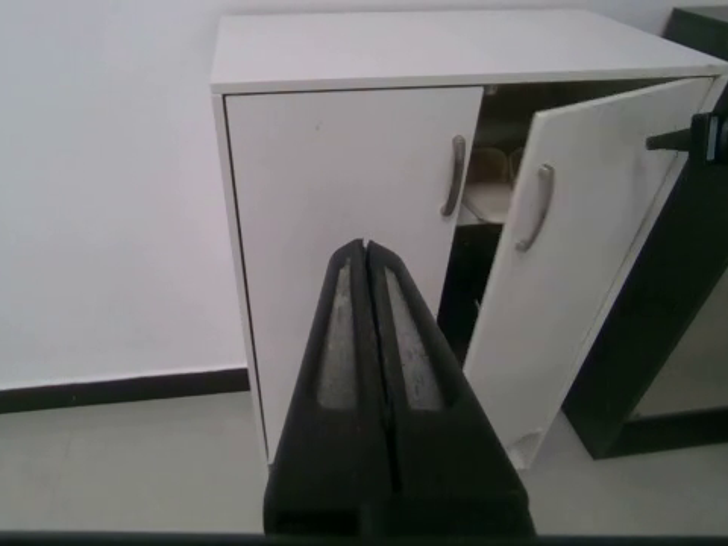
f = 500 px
Where along the depth axis is point (713, 156), counting from the camera? (Unit: inches) No need to be exact.
Answer: 17 inches.
Now determine: point (62, 516) or point (116, 125), which is farther from the camera?
Answer: Point (62, 516).
Point (595, 499) and point (109, 21): which one is nearer to the camera?
Answer: Point (109, 21).
Estimate the distance that separates point (586, 366) and point (62, 516). (Unit: inches) No need to be exact.
Answer: 40 inches.
Need the closer of point (586, 366) and point (188, 176) to the camera.
Answer: Point (188, 176).
Give me the direct distance from point (713, 156) to point (109, 21). (Unit: inches) No need to be exact.
Answer: 26 inches.
